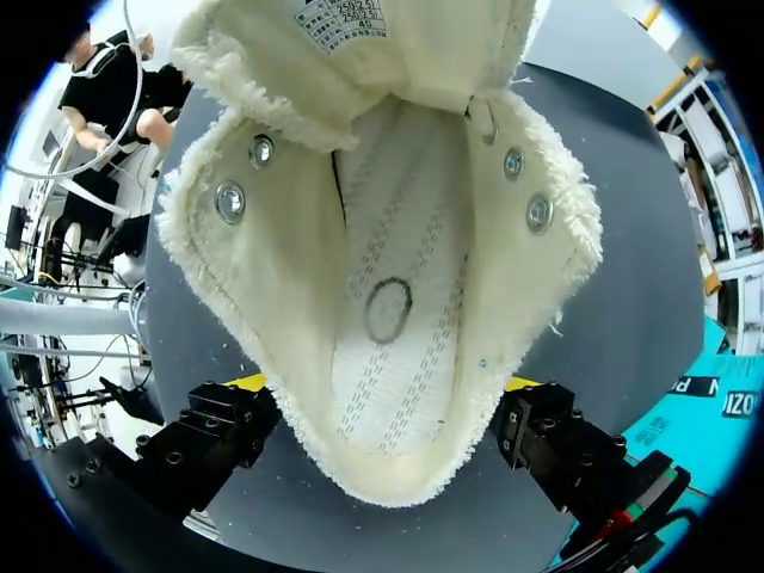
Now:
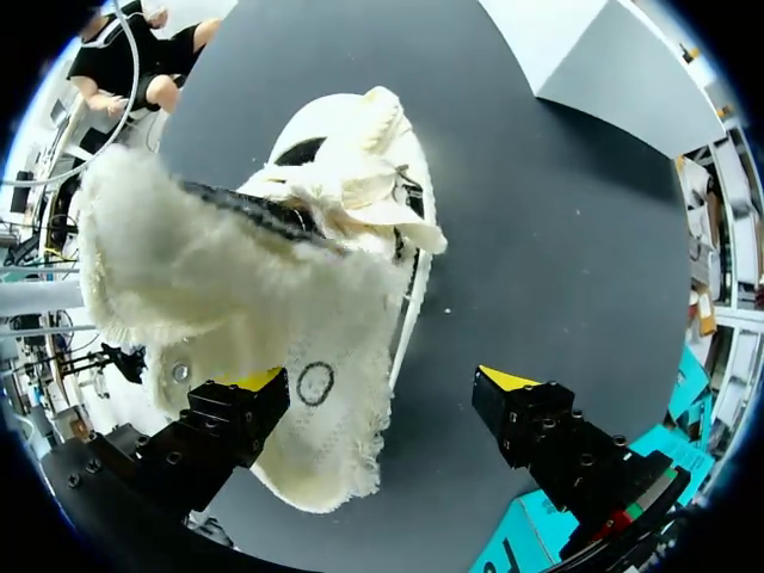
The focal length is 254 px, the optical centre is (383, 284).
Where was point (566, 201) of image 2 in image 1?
[572, 131]
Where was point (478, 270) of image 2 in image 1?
hidden
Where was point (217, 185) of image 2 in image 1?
hidden
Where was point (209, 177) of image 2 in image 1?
hidden
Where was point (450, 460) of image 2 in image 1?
hidden
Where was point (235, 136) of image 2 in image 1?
hidden
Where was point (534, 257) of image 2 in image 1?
hidden
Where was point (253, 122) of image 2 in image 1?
hidden
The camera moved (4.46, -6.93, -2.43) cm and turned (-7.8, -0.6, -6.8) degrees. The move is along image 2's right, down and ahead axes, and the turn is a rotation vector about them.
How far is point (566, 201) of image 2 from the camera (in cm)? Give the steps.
In image 1: (572, 131)
Lens distortion: too large to triangulate
Depth by eye ≈ 14.9 cm
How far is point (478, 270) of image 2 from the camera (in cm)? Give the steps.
In image 1: hidden, so can't triangulate
Depth by eye ≈ 15.3 cm
